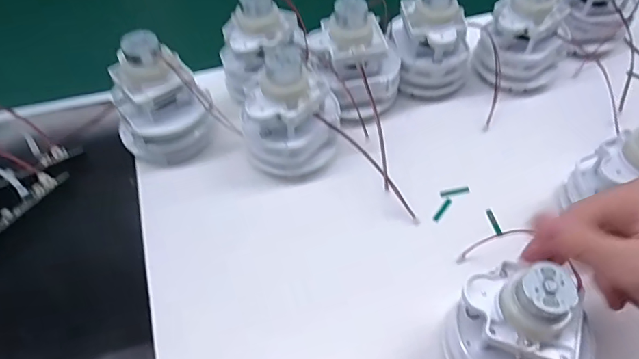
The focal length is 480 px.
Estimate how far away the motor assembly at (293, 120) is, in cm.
33.9
